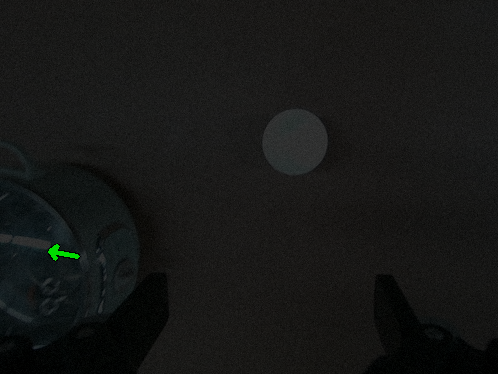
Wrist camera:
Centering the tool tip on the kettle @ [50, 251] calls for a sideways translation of 305 mm to the left.
